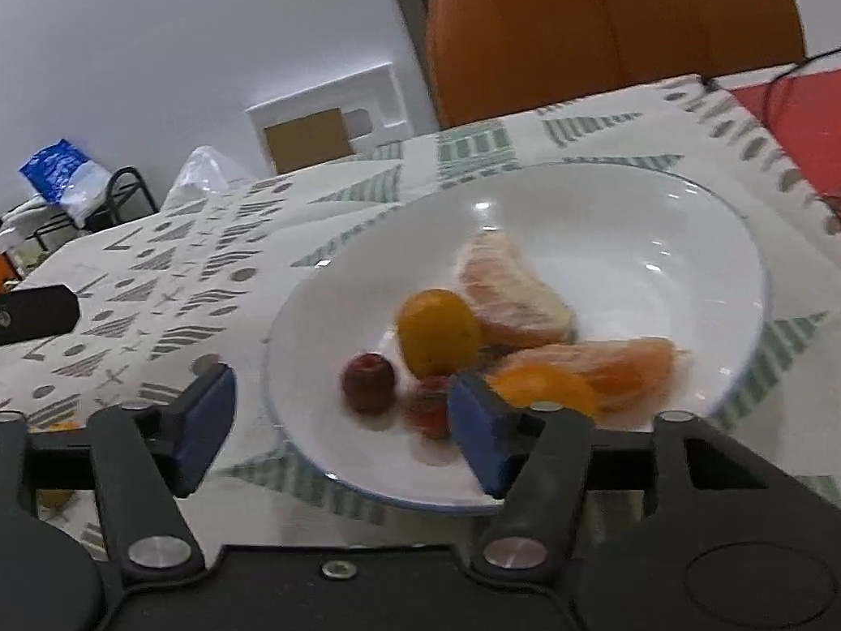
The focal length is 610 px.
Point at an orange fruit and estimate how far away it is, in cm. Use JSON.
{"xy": [436, 325], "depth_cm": 22.8}
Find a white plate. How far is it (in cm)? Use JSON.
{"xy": [644, 251], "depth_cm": 24.7}
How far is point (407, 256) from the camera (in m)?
0.31
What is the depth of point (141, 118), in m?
1.88
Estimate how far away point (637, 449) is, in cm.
8.1
